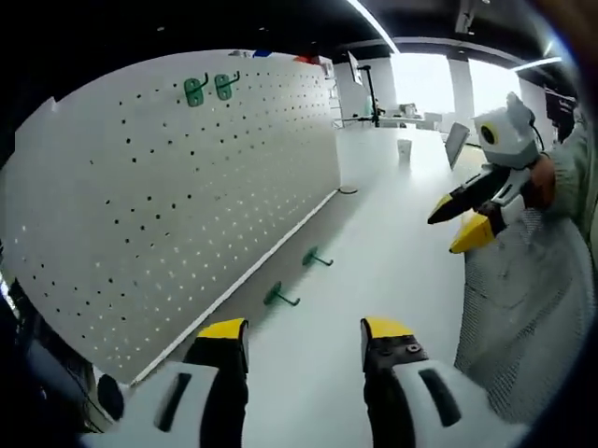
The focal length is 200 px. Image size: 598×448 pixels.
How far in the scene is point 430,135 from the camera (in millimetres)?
1186

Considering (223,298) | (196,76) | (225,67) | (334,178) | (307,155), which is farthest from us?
(334,178)

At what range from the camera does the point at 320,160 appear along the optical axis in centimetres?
47.0

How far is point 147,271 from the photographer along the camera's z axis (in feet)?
0.629

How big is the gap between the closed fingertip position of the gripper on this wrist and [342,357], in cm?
13.7

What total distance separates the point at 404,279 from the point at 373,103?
2.208 m

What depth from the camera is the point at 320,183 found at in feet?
1.605

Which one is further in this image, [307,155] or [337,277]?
[307,155]

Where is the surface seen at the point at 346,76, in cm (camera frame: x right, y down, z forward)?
(115.9, -404.3, 401.2)

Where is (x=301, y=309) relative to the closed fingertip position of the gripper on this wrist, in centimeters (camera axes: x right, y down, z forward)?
(0.1, 6.7, 14.5)

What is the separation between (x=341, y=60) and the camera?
3839mm

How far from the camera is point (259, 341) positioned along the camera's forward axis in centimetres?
23.4

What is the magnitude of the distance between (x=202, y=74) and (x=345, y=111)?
526.5cm

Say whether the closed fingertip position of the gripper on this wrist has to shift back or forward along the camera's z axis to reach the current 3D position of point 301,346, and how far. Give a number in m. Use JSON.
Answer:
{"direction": "forward", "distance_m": 0.095}

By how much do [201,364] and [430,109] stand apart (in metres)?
5.660

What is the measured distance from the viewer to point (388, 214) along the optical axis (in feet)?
1.395

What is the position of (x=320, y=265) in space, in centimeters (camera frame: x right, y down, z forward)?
(3.2, 6.4, 33.7)

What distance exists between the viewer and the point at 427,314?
0.212 metres

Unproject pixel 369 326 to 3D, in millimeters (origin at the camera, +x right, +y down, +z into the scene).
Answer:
(37, 54, 95)

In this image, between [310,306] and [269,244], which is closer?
[310,306]

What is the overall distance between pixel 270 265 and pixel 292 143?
245mm

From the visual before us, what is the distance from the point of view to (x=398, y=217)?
15.99 inches

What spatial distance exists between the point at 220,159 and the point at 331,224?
27.0 centimetres

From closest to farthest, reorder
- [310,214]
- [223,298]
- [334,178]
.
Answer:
1. [223,298]
2. [310,214]
3. [334,178]

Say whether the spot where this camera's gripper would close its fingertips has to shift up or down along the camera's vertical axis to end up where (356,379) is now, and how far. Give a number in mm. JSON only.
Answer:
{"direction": "down", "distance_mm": 120}

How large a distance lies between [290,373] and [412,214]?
1.319 ft
